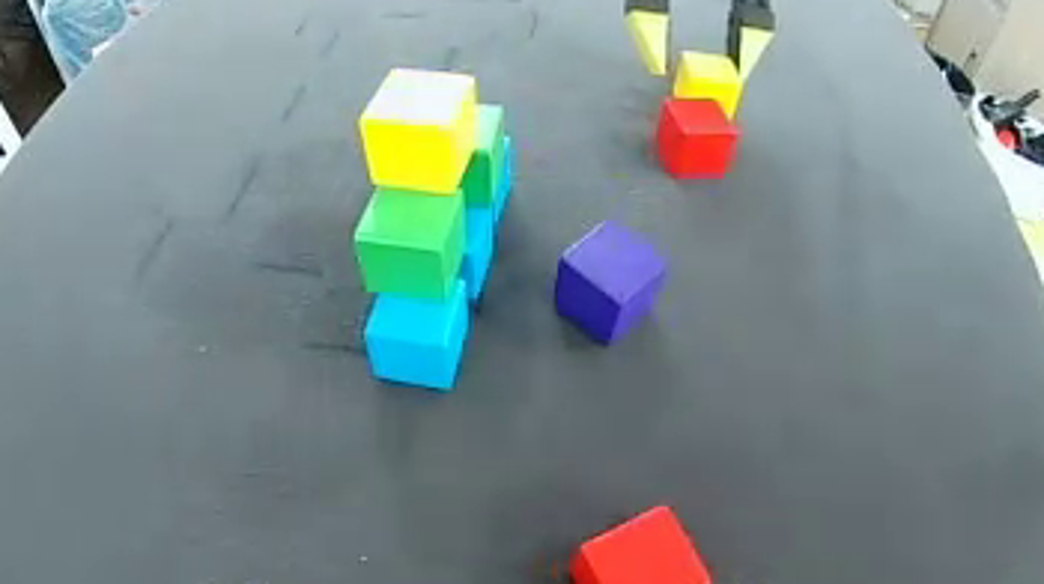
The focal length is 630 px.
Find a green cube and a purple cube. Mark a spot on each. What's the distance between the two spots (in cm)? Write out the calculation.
Green cube: at (407, 230), depth ~ 19.9 cm
Purple cube: at (612, 275), depth ~ 22.7 cm
Gap in the image plane ~ 7.3 cm
Depth gap = 22.7 - 19.9 = 2.8 cm
Distance = sqrt(gap in the image plane**2 + depth gap**2) = sqrt(7.3**2 + 2.8**2) = 7.8 cm
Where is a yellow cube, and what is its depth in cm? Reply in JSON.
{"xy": [419, 117], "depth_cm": 18.3}
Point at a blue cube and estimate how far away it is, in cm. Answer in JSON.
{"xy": [413, 335], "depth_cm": 21.3}
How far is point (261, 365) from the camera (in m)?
0.24
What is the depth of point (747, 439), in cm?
22.6
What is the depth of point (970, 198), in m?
0.31
